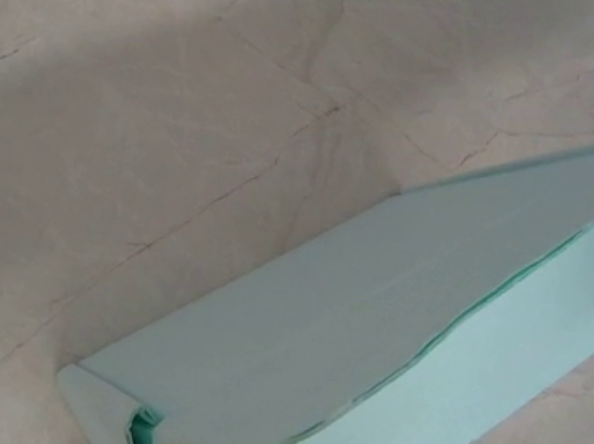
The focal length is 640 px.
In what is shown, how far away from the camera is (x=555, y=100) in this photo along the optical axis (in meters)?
0.32

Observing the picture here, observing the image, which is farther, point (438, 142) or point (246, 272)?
point (438, 142)

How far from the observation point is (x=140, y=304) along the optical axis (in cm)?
21.4

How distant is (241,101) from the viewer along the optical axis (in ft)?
0.80

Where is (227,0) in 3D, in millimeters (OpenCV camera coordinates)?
(-27, -85, 246)

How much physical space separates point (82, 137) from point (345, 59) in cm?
11.4

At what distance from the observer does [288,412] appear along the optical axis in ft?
0.31

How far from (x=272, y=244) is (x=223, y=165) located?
1.37 inches

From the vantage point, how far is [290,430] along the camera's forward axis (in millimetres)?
88

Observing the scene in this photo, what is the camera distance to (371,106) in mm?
270

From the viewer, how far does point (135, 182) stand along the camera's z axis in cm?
22.0

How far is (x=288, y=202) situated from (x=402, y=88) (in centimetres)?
7.5

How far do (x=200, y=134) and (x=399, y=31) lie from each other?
104 mm

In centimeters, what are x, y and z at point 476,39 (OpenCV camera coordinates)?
(7.9, -8.2, 30.1)

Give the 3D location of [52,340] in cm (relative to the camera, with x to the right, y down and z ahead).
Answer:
(-7.9, 3.9, 19.9)

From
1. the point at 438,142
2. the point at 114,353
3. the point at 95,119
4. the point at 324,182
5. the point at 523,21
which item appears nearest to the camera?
the point at 114,353

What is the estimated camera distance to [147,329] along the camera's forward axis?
0.679ft

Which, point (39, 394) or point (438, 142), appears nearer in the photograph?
point (39, 394)

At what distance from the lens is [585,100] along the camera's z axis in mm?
327

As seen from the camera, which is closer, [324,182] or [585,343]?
[585,343]

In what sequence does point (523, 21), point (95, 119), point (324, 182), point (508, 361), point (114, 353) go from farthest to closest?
1. point (523, 21)
2. point (324, 182)
3. point (95, 119)
4. point (114, 353)
5. point (508, 361)

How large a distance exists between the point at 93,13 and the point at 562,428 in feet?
0.85

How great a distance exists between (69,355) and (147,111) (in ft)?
0.29
